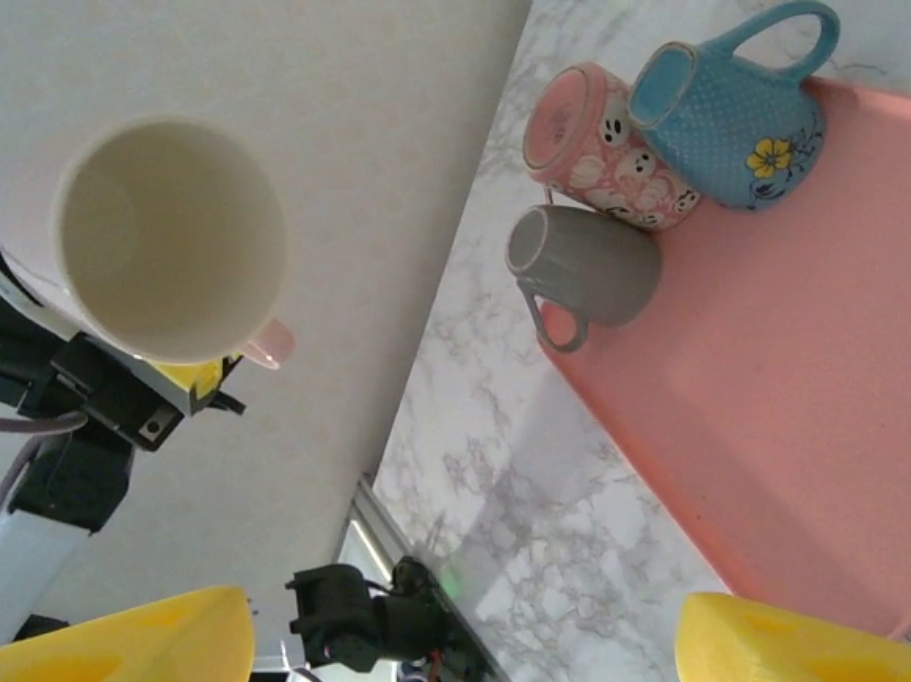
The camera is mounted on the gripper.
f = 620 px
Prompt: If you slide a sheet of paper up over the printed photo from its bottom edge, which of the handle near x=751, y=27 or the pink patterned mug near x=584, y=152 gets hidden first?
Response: the pink patterned mug

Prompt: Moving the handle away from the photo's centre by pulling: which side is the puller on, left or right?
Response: right

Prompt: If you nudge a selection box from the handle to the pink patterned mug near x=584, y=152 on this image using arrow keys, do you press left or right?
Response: left

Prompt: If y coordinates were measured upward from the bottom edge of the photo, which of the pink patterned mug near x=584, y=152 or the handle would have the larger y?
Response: the handle

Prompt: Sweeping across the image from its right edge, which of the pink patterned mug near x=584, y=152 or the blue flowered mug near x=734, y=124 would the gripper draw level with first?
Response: the blue flowered mug

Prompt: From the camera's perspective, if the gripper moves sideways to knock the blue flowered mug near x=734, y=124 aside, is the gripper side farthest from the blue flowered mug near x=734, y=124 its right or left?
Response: left

